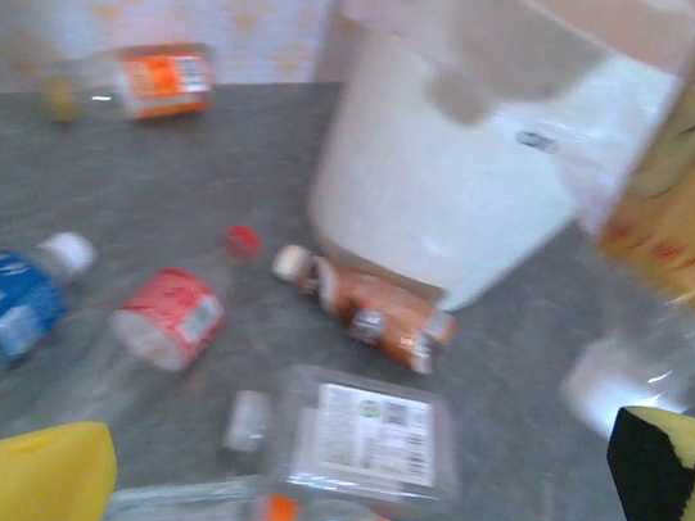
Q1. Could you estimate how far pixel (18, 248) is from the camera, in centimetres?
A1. 40.0

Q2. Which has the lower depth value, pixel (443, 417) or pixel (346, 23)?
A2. pixel (443, 417)

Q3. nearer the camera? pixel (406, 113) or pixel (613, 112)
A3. pixel (613, 112)

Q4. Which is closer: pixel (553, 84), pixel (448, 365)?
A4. pixel (553, 84)

